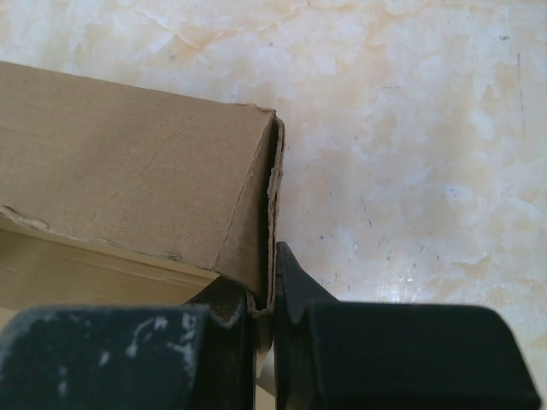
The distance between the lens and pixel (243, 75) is 27.9 cm.
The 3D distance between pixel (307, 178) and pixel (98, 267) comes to 16.0 cm.
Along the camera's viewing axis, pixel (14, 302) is 23.2 cm out.
